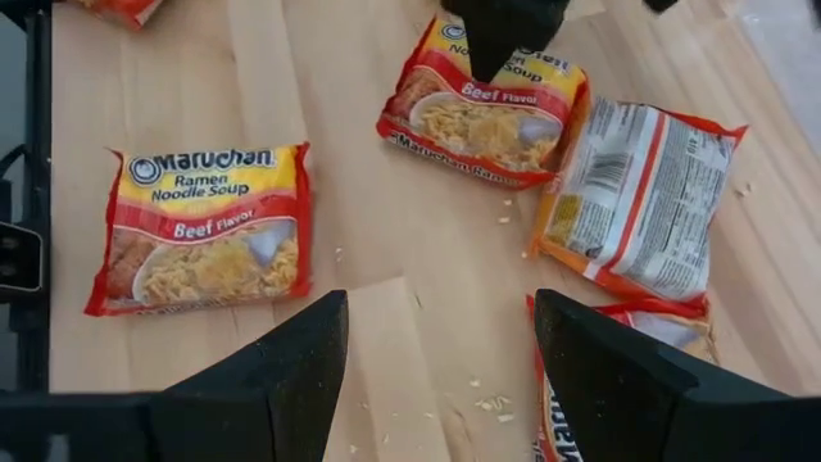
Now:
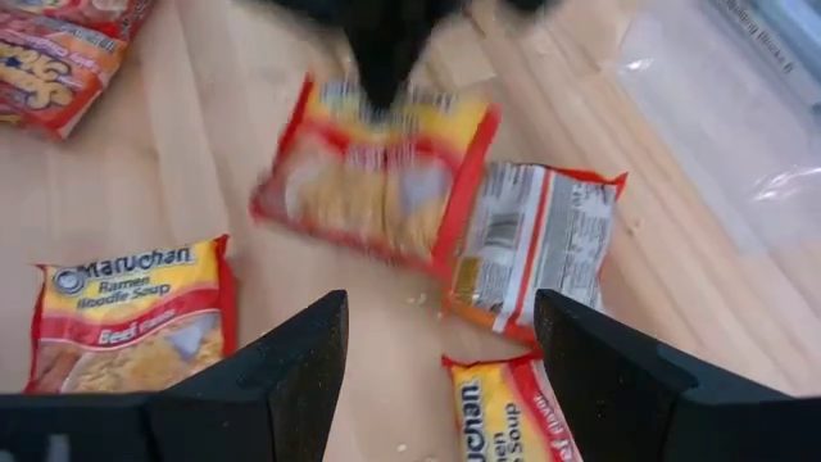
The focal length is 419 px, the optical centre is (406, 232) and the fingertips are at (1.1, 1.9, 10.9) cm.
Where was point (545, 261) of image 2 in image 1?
[653, 208]
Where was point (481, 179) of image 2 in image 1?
[586, 115]
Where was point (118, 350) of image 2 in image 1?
[193, 246]
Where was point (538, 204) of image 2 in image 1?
[649, 147]
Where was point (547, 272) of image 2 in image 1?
[653, 220]
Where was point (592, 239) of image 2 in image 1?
[706, 190]
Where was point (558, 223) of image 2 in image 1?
[671, 170]
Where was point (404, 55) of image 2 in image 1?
out of view
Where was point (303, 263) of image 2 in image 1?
[385, 182]
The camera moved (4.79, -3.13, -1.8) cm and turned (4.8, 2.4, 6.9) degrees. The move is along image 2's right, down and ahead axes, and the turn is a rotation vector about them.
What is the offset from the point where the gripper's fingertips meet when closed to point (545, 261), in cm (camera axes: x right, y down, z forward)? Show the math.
In image 1: (653, 208)
Lens distortion: small
With the camera's turn undone = (653, 208) rotated by (-4.8, -2.4, -6.9) degrees = (627, 216)
Parallax in x = 627 - 545 = 82 px
Pixels from centre = 627 - 406 = 221 px
Depth = (focal length * move right - pixels from centre * move ahead) / parallax = (419 * 4.79 - 221 * (-1.8)) / 82 = (2007.01 - (-397.8)) / 82 = 2404.81 / 82 = 29.3 cm
Right of the camera = (x - centre x) * depth / focal length = (545 - 406) * 29.3 / 419 = 9.7 cm
Down from the camera = (y - centre y) * depth / focal length = (261 - 232) * 29.3 / 419 = 2.0 cm
From the fingertips = (right, down, depth) - fingertips = (9.7, 2.0, 29.3) - (1.1, 1.9, 10.9) = (8.6, 0.1, 18.4) cm
If I closed now, would that point be between the fingertips? no
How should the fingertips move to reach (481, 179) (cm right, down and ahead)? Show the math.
In image 1: (586, 115)
Lens distortion: small
With the camera's turn undone = (586, 115) rotated by (-4.8, -2.4, -6.9) degrees = (549, 135)
Parallax in x = 549 - 481 = 68 px
Pixels from centre = 549 - 406 = 143 px
Depth = (focal length * move right - pixels from centre * move ahead) / parallax = (419 * 4.79 - 143 * (-1.8)) / 68 = (2007.01 - (-257.4)) / 68 = 2264.41 / 68 = 33.3 cm
Right of the camera = (x - centre x) * depth / focal length = (481 - 406) * 33.3 / 419 = 6.0 cm
Down from the camera = (y - centre y) * depth / focal length = (179 - 232) * 33.3 / 419 = -4.2 cm
From the fingertips = (right, down, depth) - fingertips = (6.0, -4.2, 33.3) - (1.1, 1.9, 10.9) = (4.9, -6.1, 22.4) cm
If I closed now, would that point be between the fingertips? no
